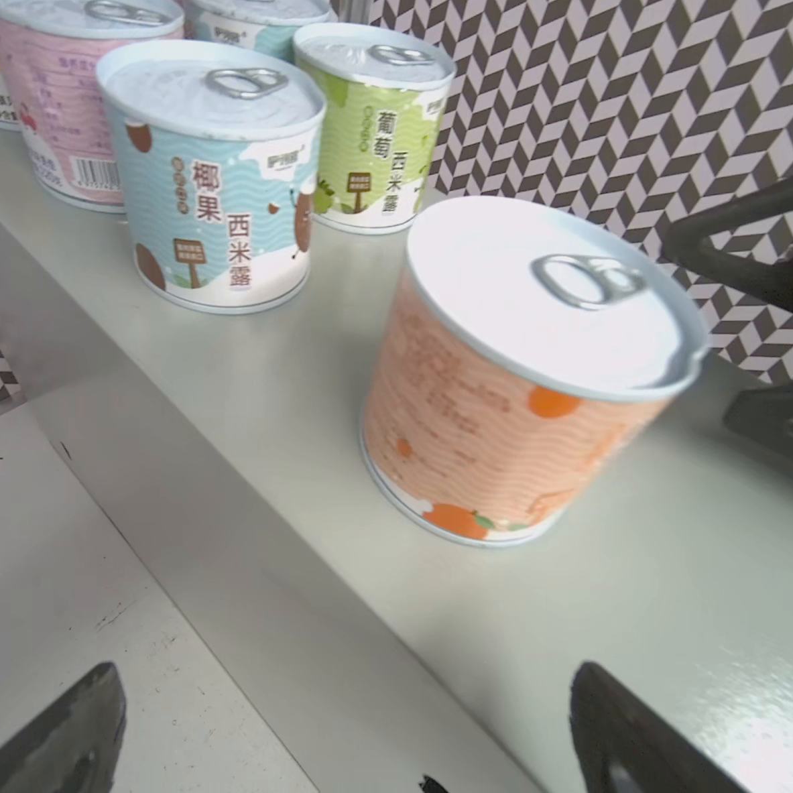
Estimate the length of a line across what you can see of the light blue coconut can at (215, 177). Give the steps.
Actual size ~ 6.7 cm
Endpoints: (119, 168), (315, 188)
Apparent size = sqrt((315 - 119)**2 + (188 - 168)**2) = 197 px
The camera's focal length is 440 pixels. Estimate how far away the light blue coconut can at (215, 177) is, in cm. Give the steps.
Depth = focal length * actual size / apparent size = 440 * 6.7 / 197 = 15.0 cm
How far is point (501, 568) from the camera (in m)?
0.132
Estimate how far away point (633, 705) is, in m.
0.072
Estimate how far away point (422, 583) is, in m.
0.125
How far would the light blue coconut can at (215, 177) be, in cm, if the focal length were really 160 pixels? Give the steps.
Depth = focal length * actual size / apparent size = 160 * 6.7 / 197 = 5.4 cm
